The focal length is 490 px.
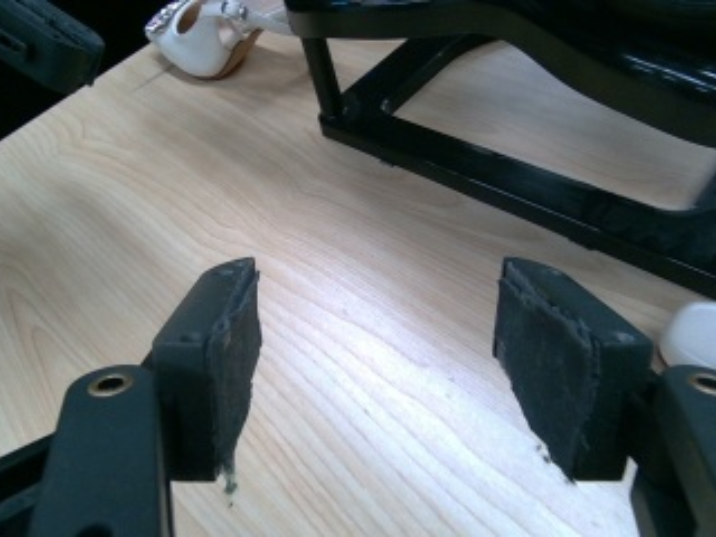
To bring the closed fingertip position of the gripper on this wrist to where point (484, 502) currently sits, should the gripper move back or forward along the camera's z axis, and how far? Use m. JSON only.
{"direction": "forward", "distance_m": 0.077}

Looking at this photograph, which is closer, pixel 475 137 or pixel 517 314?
pixel 517 314

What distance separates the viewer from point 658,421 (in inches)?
2.62

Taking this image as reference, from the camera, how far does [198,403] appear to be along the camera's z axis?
65mm

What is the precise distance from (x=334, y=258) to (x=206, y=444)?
0.216m

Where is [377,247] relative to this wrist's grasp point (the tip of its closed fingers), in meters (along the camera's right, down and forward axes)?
(0.006, -0.019, 0.166)

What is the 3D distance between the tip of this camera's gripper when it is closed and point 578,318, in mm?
47

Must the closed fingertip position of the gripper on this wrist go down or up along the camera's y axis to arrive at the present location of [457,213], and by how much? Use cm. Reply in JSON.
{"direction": "up", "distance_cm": 3.8}

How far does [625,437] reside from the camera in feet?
0.241

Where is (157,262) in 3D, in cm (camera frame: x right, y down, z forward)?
(-12.9, -0.4, 30.8)

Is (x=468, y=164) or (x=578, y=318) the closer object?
(x=578, y=318)

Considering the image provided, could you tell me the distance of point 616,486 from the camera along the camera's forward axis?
0.184 meters

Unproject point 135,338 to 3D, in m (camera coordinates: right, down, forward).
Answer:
(-0.128, 0.040, 0.274)

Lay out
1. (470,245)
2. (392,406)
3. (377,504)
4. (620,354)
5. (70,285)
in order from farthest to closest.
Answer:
1. (70,285)
2. (470,245)
3. (392,406)
4. (377,504)
5. (620,354)

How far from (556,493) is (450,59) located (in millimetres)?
304

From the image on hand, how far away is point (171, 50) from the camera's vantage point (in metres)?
0.431

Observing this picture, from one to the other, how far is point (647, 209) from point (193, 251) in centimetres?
25.5

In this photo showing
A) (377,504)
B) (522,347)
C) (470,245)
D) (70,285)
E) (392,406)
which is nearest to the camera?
(522,347)

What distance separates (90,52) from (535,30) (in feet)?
0.643

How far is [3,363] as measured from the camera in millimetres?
284

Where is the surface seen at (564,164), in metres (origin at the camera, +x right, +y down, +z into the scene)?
(0.120, -0.060, 0.286)

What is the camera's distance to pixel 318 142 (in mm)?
347

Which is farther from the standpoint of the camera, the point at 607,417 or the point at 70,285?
the point at 70,285

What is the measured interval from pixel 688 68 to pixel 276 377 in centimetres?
20.4

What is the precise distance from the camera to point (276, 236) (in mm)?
300

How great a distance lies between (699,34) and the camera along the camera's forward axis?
150 mm

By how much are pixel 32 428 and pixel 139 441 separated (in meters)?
0.257
